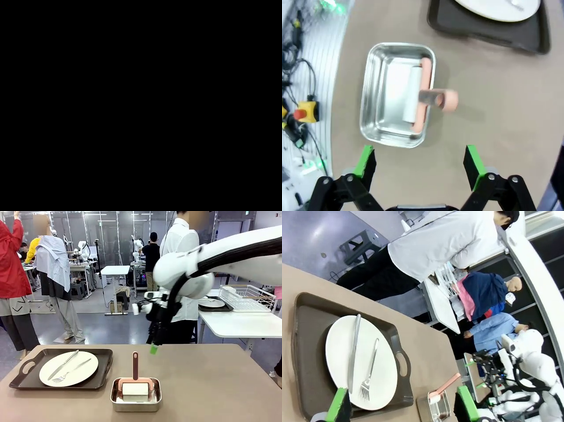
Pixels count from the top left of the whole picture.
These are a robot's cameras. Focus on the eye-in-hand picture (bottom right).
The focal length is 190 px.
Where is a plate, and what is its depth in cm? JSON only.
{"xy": [339, 353], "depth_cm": 42.9}
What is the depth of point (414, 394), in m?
0.670
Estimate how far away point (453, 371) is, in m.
1.135
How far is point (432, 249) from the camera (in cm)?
96.1
